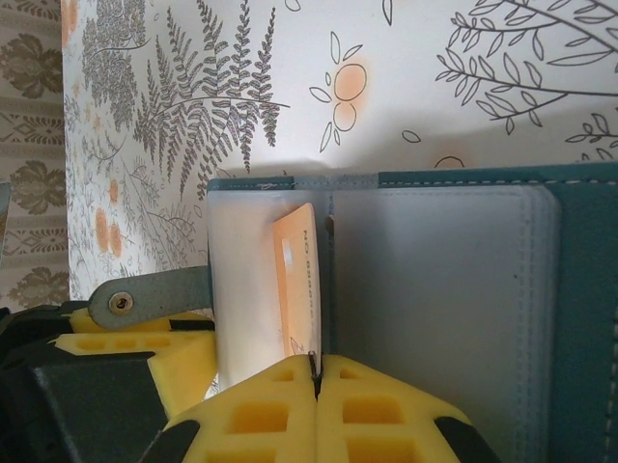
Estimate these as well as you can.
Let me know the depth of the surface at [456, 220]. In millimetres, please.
Roughly 83 millimetres.
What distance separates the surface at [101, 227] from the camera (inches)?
13.0 inches or so.
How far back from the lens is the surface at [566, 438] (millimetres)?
73 millimetres from the camera.
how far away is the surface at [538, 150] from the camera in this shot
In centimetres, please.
It's roughly 7.8 centimetres from the lens.
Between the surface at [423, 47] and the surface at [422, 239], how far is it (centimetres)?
I get 4.9 centimetres.
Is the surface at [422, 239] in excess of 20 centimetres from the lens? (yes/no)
No.
